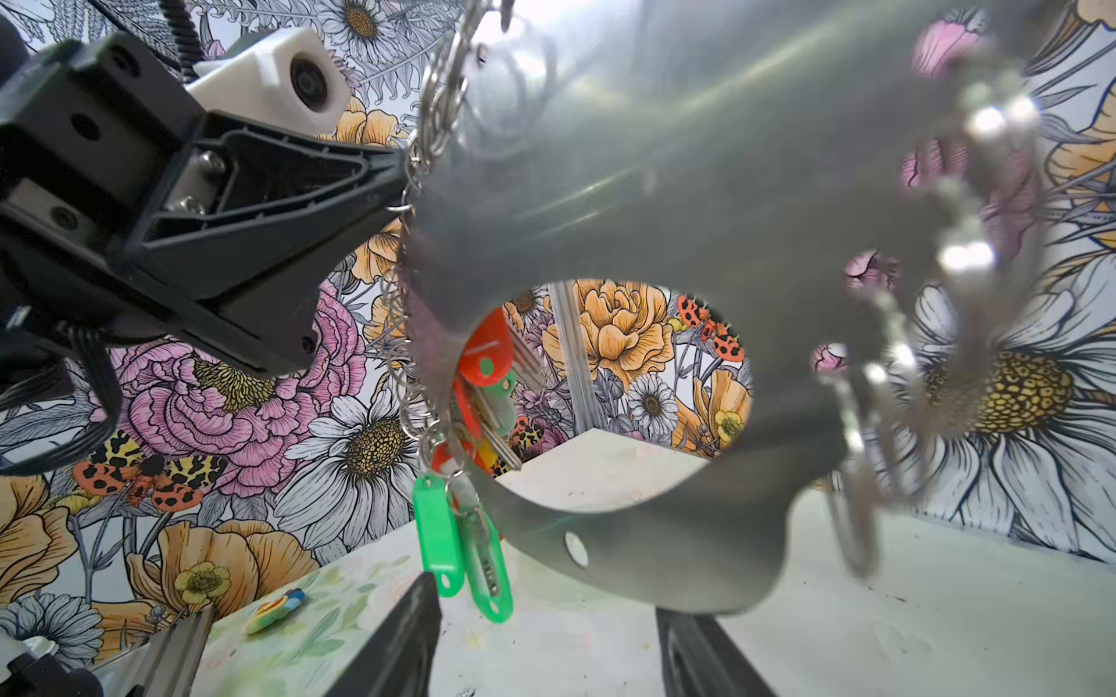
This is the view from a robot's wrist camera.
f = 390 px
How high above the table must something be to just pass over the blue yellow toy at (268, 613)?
2.0 cm
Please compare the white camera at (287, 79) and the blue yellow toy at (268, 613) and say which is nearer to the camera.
The white camera
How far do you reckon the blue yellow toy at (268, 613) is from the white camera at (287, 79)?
58.0 cm
